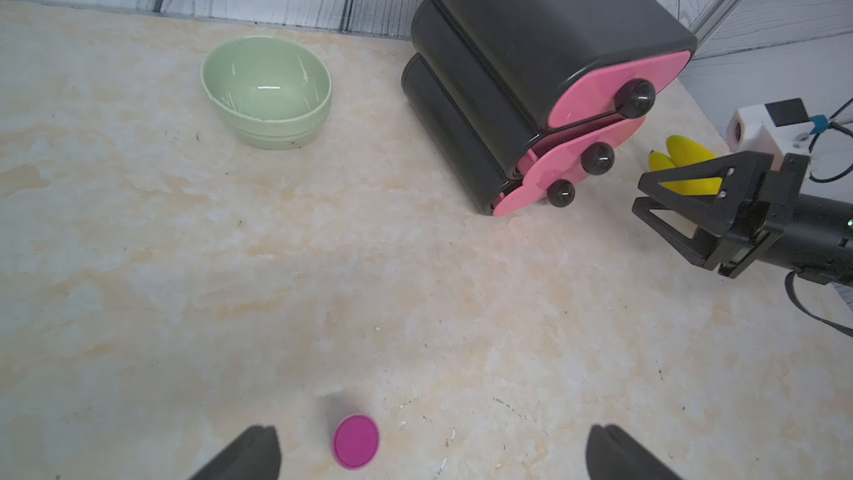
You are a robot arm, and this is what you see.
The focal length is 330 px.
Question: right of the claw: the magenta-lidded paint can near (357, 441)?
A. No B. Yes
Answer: A

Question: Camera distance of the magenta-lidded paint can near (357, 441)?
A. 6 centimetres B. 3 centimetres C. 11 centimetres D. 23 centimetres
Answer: D

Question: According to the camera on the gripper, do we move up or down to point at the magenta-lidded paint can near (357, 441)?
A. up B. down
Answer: B

